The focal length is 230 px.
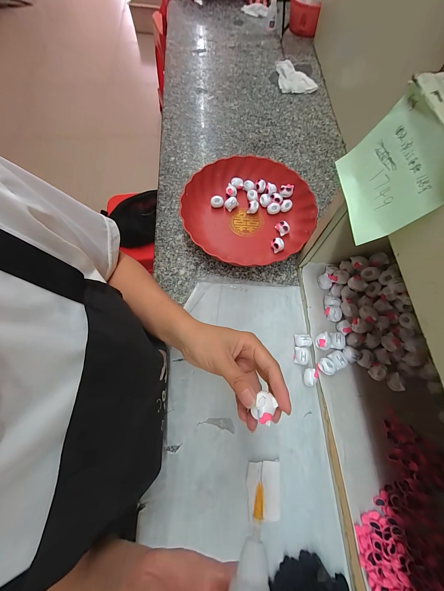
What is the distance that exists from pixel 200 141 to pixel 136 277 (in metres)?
0.423

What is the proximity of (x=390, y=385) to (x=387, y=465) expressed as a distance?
3.98 inches

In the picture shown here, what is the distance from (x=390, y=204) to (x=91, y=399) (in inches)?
11.07

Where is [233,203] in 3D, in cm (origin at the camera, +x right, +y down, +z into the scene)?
(2.3, -18.3, 45.2)

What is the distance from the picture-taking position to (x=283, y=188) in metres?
0.456

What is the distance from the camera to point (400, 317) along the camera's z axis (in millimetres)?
329

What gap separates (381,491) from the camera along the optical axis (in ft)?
0.943

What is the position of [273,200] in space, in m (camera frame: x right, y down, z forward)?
(0.104, -0.191, 0.458)

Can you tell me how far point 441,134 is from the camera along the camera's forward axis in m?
0.147

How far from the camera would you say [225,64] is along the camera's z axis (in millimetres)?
690

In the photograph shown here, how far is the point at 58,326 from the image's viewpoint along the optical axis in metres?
0.175

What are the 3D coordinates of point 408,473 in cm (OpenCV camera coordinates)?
(23.6, 22.5, 28.9)

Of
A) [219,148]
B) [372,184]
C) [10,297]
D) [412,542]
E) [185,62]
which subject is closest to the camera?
[10,297]

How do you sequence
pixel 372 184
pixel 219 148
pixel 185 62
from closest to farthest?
1. pixel 372 184
2. pixel 219 148
3. pixel 185 62

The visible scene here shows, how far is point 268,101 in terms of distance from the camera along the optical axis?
2.004 feet

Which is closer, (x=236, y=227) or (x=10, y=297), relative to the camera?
(x=10, y=297)

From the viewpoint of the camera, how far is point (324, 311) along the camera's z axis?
1.214 ft

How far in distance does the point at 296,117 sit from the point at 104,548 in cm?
83.5

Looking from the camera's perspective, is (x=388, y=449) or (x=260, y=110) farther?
(x=260, y=110)

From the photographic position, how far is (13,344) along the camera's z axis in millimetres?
151

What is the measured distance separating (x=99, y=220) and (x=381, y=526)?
1.676 feet

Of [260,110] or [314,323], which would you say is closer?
[314,323]

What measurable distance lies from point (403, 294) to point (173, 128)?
0.618m
